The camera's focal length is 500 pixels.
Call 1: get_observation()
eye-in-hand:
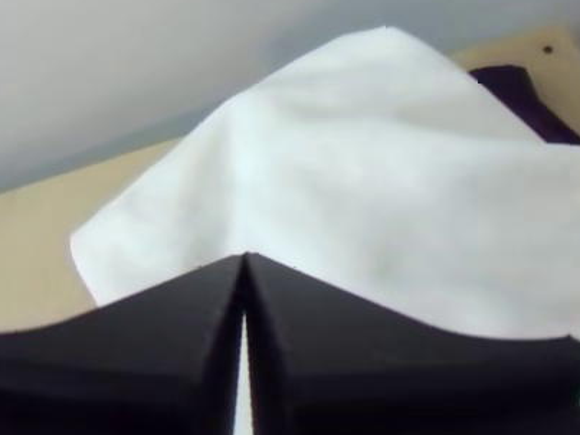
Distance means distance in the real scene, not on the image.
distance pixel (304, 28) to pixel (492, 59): 0.17 metres
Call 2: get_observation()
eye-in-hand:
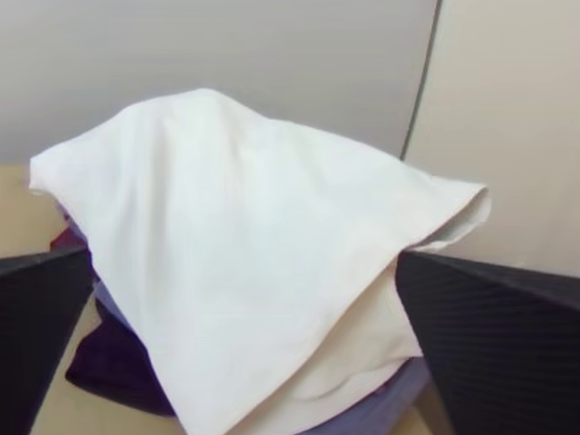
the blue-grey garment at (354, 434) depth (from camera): 0.29 metres
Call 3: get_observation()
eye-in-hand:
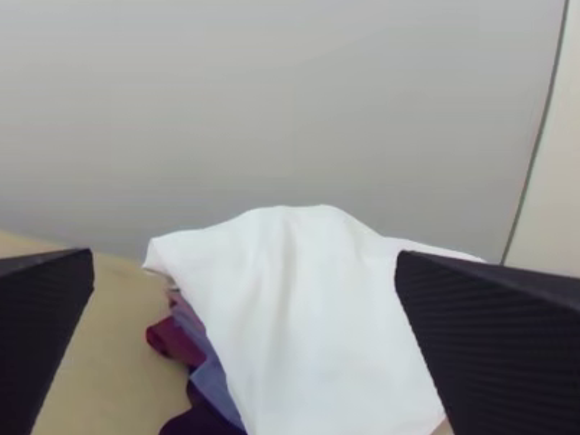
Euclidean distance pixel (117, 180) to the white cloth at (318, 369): 0.43 metres
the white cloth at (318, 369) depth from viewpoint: 0.29 metres
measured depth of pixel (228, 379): 0.30 metres
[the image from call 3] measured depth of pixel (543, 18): 0.66 metres
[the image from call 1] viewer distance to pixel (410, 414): 0.04 metres
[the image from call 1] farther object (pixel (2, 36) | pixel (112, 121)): pixel (112, 121)
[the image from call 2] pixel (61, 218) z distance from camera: 0.47 metres
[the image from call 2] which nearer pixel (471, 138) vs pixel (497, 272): pixel (497, 272)
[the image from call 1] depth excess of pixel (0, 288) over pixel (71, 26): 0.10 metres
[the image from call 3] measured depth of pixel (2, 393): 0.07 metres
